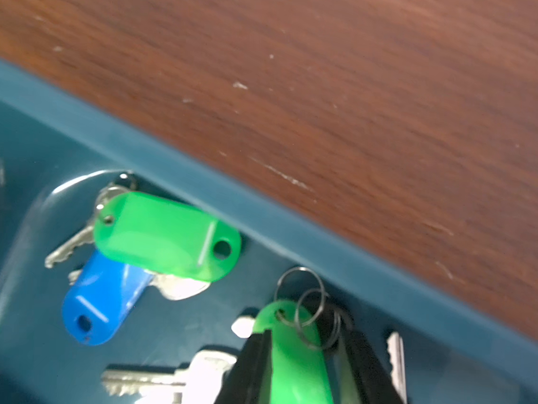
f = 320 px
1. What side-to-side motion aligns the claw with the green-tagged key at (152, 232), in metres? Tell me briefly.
Estimate: 0.048 m to the left.
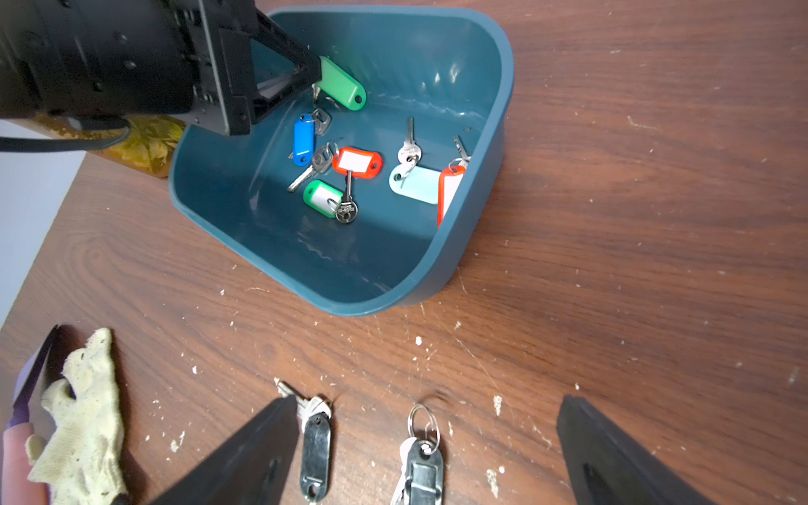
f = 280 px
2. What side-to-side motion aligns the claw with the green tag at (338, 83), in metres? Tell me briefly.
Estimate: 0.067 m to the left.
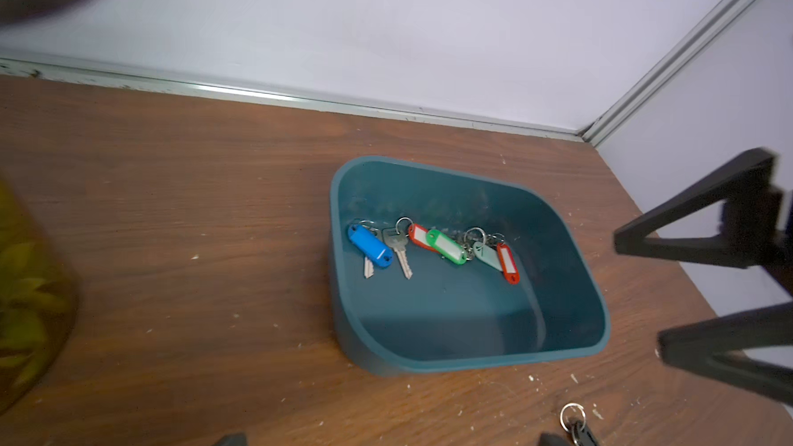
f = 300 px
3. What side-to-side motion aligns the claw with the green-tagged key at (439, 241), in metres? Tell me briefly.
Estimate: 0.056 m to the right.
